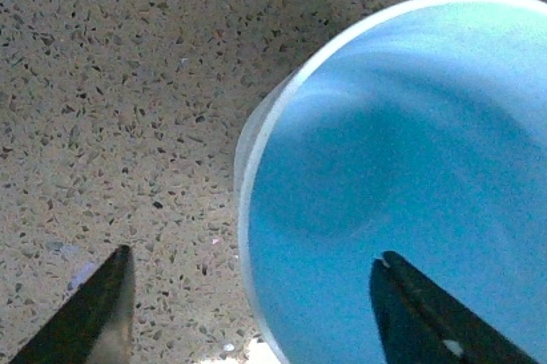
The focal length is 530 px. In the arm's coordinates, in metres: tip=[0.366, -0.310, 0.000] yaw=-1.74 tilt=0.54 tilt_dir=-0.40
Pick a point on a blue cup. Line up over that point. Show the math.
Blue cup: pixel (453, 134)
Spot straight below the gripper: (249, 268)
Error right in the image: about 0.066 m
Error up in the image: about 0.029 m
Image right, in the arm's axes = (cos(yaw), sin(yaw)) = (cos(-1.74), sin(-1.74)) = (-0.168, -0.986)
Image up, in the arm's axes = (-sin(yaw), cos(yaw)) = (0.986, -0.168)
Move = error right * image right + error up * image up = 0.066 * (-0.168, -0.986) + 0.029 * (0.986, -0.168) = (0.018, -0.070) m
Goal = tip + move = (0.366, -0.310) + (0.018, -0.070) = (0.384, -0.380) m
Distance to move = sqrt(0.018^2 + (-0.070)^2) = 0.072 m
Lined up already (within 0.02 m)? 0.072 >= 0.02, so no
